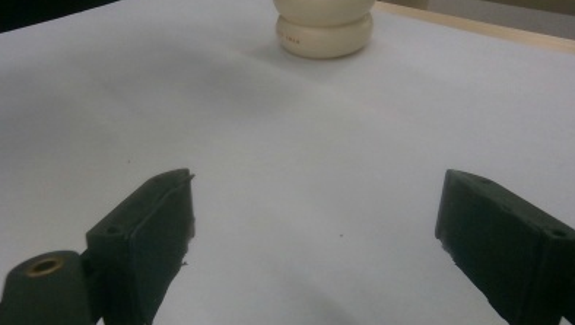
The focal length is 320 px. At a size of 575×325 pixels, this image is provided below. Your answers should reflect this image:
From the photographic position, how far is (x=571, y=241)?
0.064 metres

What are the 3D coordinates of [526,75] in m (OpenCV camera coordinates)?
(0.215, -0.079, 0.285)

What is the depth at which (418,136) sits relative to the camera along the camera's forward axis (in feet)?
0.762

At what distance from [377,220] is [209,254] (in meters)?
0.096

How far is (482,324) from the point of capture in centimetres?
13.9

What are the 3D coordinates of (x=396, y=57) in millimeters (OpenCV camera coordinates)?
(110, -106, 322)

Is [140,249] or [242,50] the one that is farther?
[242,50]

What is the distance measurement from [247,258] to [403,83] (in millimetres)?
210

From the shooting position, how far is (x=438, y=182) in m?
0.199

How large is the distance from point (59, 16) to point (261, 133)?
506 mm

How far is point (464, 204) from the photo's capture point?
0.087 m

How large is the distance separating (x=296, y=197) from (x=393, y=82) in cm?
15.9

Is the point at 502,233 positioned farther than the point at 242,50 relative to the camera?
No

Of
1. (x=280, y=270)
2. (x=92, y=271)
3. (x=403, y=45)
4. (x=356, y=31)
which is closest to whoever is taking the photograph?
(x=92, y=271)

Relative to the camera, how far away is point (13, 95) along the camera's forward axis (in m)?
0.310

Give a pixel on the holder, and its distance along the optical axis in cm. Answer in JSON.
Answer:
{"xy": [326, 24], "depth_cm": 30.0}

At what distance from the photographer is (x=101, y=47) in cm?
38.4

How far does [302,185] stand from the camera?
0.667ft
